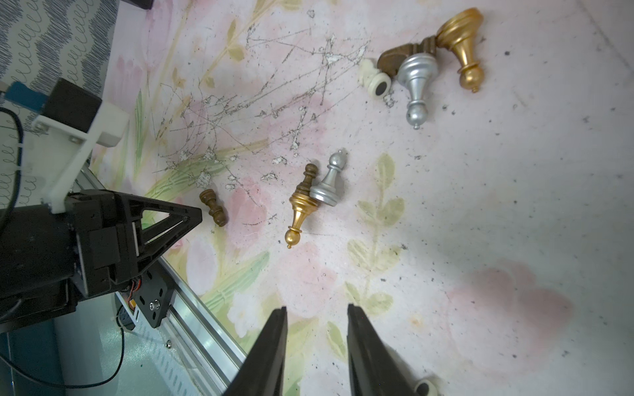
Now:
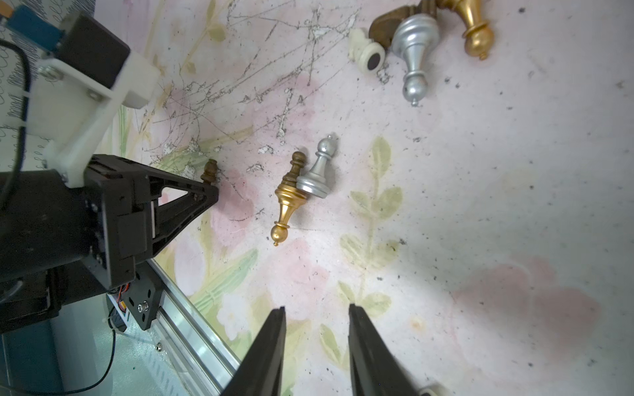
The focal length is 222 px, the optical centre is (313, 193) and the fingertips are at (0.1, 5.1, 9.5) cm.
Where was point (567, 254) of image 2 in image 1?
[545, 260]
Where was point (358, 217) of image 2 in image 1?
[364, 224]
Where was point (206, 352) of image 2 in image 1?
[215, 348]
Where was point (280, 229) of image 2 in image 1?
[293, 233]
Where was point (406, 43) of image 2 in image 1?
[410, 76]
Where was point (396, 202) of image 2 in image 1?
[399, 212]
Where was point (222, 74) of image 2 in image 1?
[240, 90]
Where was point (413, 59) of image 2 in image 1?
[416, 90]
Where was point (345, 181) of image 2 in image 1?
[353, 192]
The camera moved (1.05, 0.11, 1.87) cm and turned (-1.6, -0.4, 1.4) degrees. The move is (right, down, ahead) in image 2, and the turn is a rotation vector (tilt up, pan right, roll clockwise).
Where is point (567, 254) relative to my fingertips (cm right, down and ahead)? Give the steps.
Same point in image 1: (545, 260)
Lens distortion: small
Without the rotation = (545, 260) rotated by (1.6, 0.4, -1.4) degrees = (548, 248)
Disparity in x = 548 − 567 = -19 px
Pixels from centre = 548 − 313 = 235 px
Depth = (focal length × move right − pixels from centre × move ahead) ÷ disparity = (222 × 1.05 − 235 × 1.87) ÷ (-19) = (233.1 − 439.45) ÷ (-19) = -206.35 ÷ (-19) = 10.9 cm
Right of the camera ≈ 12.5 cm
Down from the camera ≈ 2.8 cm
Offset = (right, down, depth) − fingertips = (12.5, 2.8, 10.9) − (0.1, 5.1, 9.5) = (12.4, -2.3, 1.4) cm
Is that point where the fingertips would close? no
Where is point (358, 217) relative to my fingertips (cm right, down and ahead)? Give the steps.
Same point in image 1: (364, 224)
Lens distortion: small
Without the rotation = (364, 224) rotated by (1.6, 0.4, -1.4) degrees = (366, 216)
Disparity in x = 366 − 358 = 8 px, too small to triangulate
Estimated depth ≈ 15.8 cm
Right of the camera = (x − centre x) × depth ÷ focal length = (358 − 313) × 15.8 ÷ 222 = 3.2 cm
Down from the camera = (y − centre y) × depth ÷ focal length = (217 − 193) × 15.8 ÷ 222 = 1.7 cm
Offset = (right, down, depth) − fingertips = (3.2, 1.7, 15.8) − (0.1, 5.1, 9.5) = (3.1, -3.4, 6.3) cm
Is that point where the fingertips would close? no
